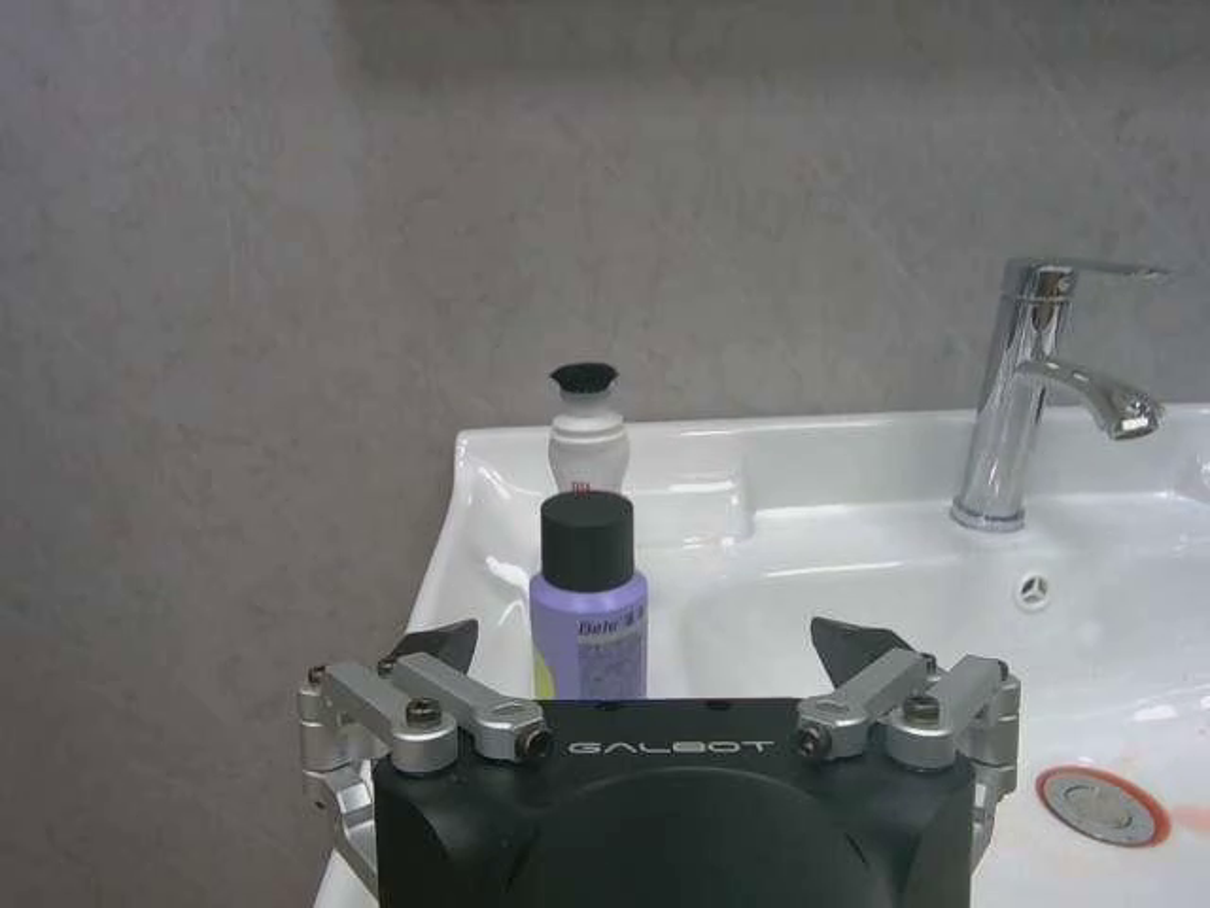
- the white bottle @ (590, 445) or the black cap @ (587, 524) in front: the black cap
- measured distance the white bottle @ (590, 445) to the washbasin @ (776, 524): 22.9 centimetres
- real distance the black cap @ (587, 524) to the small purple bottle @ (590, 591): 2.5 centimetres
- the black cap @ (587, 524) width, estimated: 3.3 centimetres
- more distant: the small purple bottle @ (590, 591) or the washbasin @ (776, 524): the washbasin
